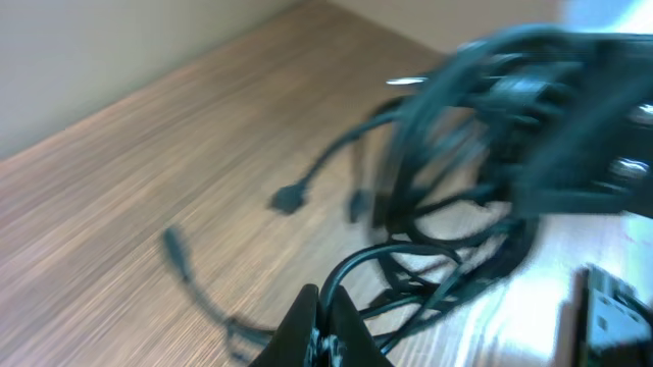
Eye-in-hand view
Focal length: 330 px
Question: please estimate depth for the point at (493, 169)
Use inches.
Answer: 4.2 in

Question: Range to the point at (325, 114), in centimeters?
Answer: 58.5 cm

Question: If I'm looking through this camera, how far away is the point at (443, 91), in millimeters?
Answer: 93 mm

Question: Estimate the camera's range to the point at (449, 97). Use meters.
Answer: 0.094 m

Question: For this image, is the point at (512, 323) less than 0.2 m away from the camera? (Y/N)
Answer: N

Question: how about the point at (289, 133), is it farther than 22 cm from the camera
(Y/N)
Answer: Y

